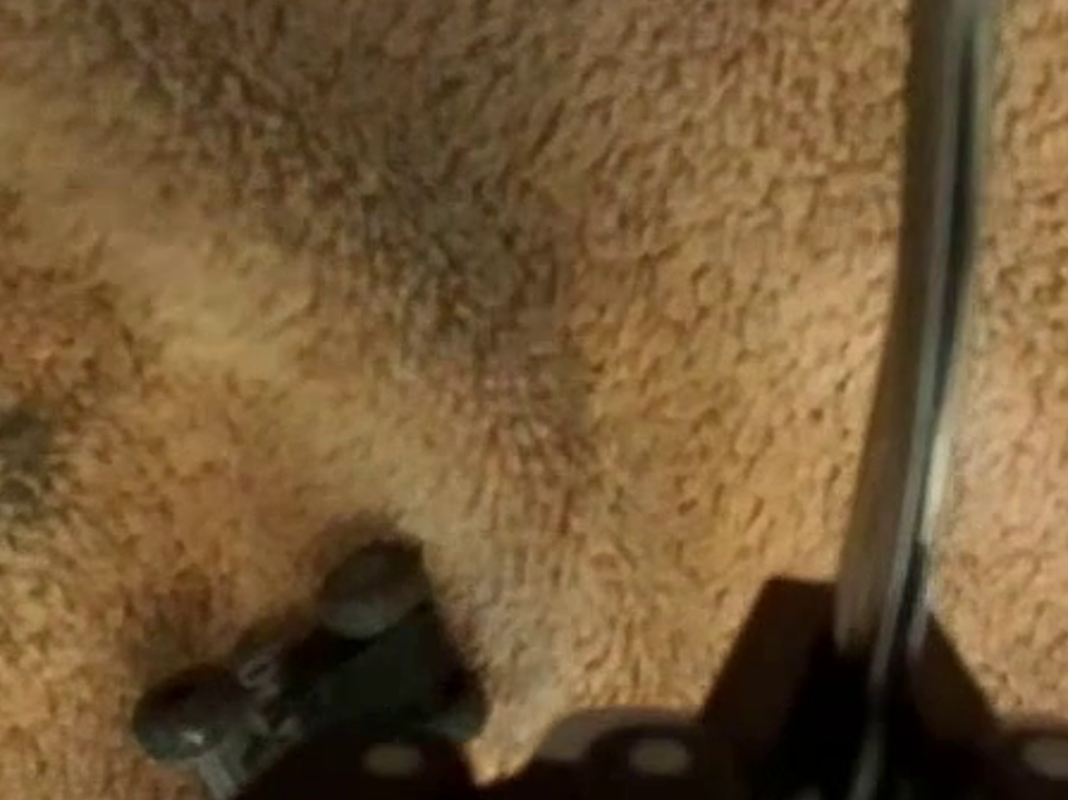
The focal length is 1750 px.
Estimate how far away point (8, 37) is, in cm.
18.5
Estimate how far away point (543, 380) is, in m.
0.211
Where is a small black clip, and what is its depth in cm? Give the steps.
Pixel: (359, 648)
Edges: (146, 754), (449, 625)
Span in pixels = √((449 - 146)² + (754 - 625)²) = 329 px
Physical span ≈ 4.0 cm
Distance from the camera = focal length · physical span / span in pixels = 1750 · 4.0 / 329 = 21.3 cm
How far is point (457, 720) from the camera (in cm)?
22.1
